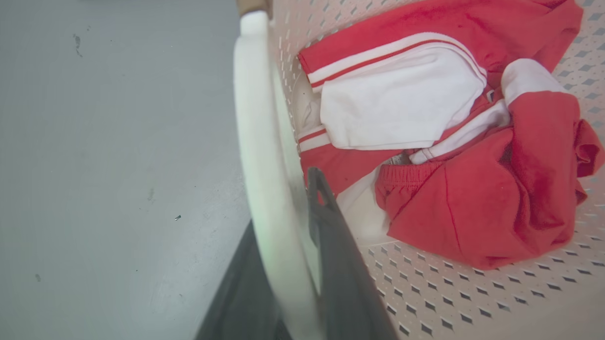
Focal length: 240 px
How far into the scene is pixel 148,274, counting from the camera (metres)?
0.278 m
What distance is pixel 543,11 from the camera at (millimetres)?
181 mm
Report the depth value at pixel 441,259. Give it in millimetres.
203 mm
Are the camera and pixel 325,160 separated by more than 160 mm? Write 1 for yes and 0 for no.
1
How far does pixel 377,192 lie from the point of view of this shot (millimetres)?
235 mm
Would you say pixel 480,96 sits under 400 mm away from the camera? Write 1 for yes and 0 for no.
1
